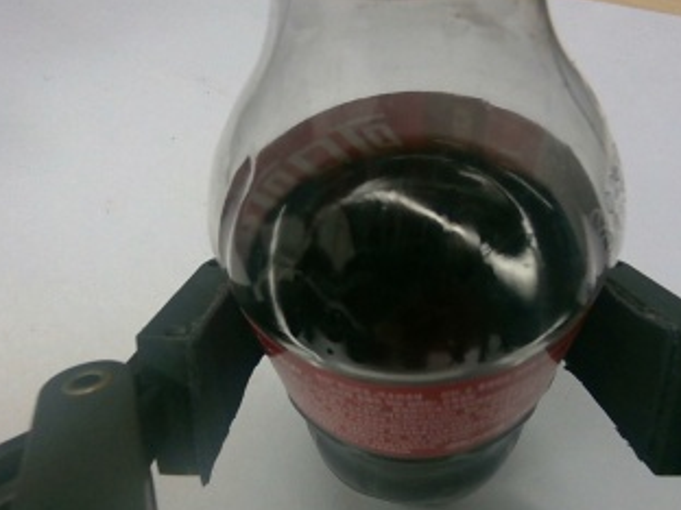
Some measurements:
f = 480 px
the bottle at (x=411, y=277) z distance from camera (inches) = 2.6
range the spot at pixel (x=42, y=20) to the spot at pixel (x=16, y=123) (inches) = 5.5
closest between the spot at pixel (x=184, y=314) and the spot at pixel (x=42, y=20) = spot at pixel (x=184, y=314)
the spot at pixel (x=505, y=325) camera depth (inches) = 2.5
depth reading for the spot at pixel (x=73, y=197) (inches) = 9.5
